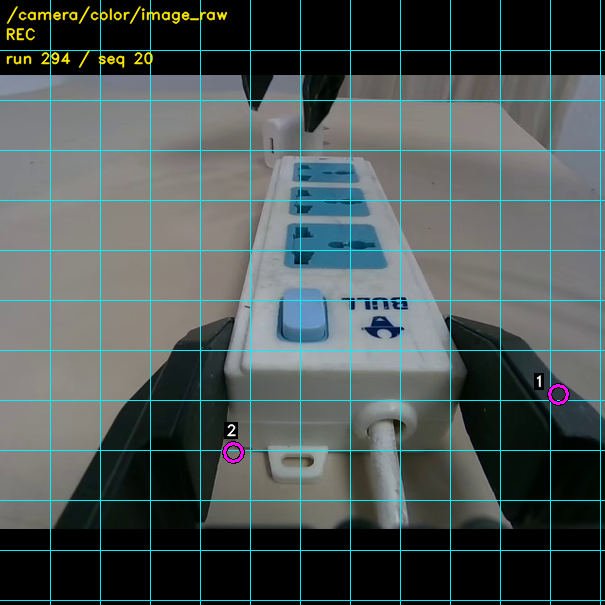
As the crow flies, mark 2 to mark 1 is 81 millimetres.
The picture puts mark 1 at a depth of 64 millimetres.
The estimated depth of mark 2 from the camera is 106 millimetres.
